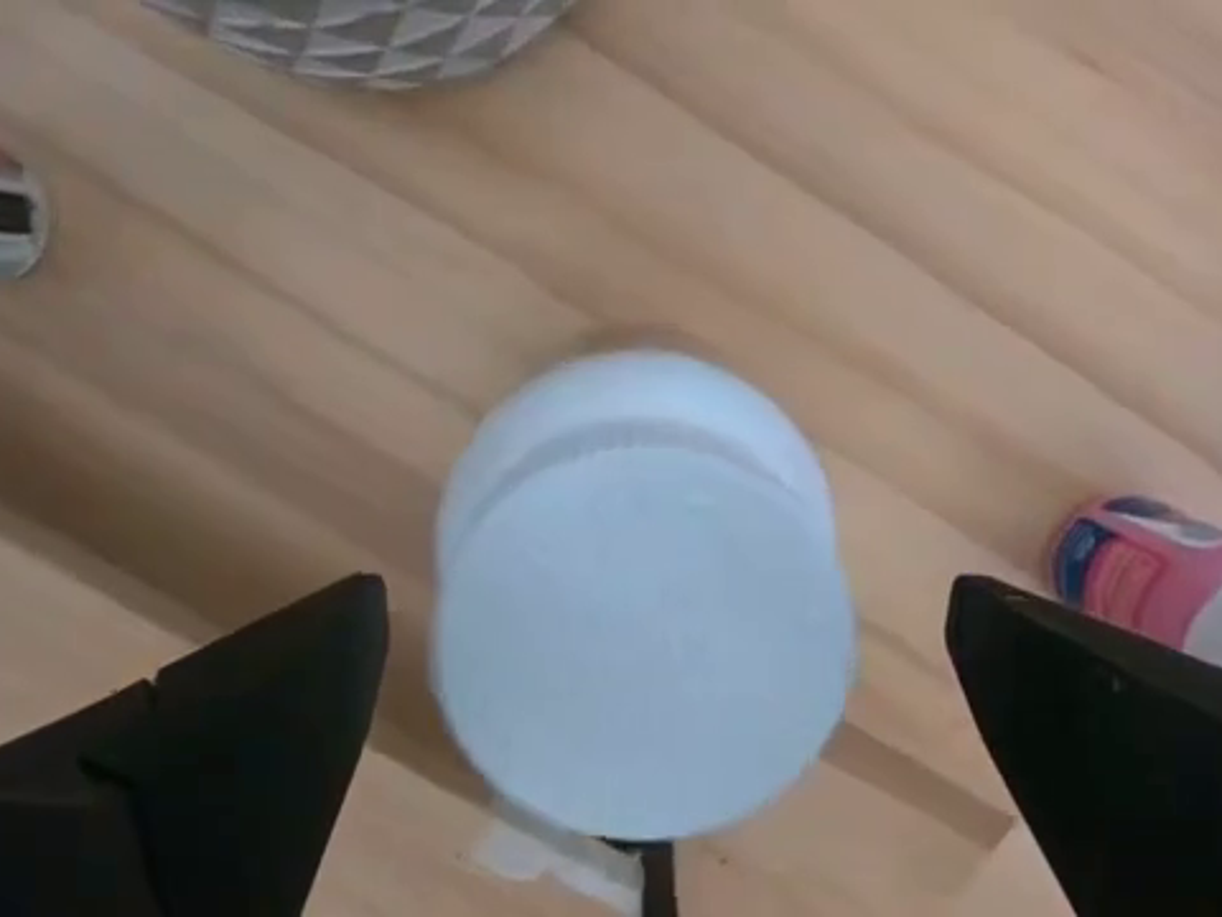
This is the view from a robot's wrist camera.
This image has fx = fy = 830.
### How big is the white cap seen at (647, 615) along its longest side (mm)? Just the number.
71

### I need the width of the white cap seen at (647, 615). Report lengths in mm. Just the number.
50

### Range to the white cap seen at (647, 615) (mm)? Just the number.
101

